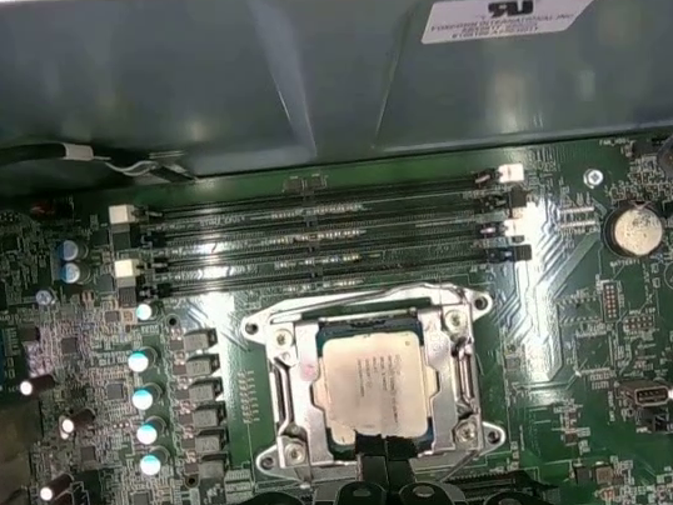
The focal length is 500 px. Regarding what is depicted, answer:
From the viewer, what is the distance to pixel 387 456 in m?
0.138

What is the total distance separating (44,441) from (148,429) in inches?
1.89

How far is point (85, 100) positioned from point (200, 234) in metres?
0.090

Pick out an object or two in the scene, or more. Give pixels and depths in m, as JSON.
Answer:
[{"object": "motherboard", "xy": [604, 338], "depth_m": 0.204}, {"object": "cpu", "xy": [374, 381], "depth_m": 0.196}]

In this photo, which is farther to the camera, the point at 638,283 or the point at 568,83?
the point at 638,283

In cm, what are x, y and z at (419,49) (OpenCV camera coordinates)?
(1.8, -4.3, 10.5)

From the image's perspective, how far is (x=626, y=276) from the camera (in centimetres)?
20.4

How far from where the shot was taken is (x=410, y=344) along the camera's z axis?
196 millimetres

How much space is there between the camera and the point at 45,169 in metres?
0.172

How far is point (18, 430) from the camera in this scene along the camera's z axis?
192mm

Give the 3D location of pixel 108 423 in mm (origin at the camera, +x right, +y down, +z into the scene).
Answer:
(-95, 71, 206)

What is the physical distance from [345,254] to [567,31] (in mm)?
120

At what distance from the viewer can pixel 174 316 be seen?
20.6 centimetres

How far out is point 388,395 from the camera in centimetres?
19.6

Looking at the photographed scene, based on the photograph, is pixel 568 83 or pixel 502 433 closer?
pixel 568 83

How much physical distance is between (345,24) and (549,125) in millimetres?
122

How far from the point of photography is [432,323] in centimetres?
19.8
